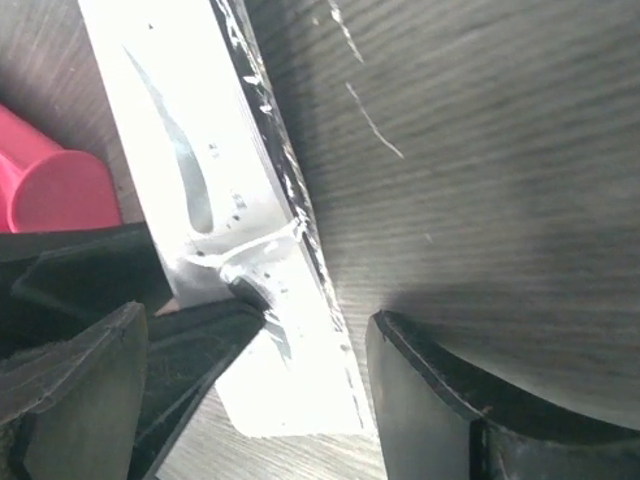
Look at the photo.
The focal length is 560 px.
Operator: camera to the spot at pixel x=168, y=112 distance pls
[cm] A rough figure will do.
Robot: 13
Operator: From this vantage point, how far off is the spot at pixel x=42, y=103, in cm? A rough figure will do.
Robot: 28
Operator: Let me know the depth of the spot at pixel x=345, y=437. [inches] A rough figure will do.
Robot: 8
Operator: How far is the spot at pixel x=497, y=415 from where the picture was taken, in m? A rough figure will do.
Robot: 0.08
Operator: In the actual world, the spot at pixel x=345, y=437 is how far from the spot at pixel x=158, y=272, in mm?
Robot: 87
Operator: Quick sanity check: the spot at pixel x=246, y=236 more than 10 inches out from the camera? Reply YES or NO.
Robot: NO
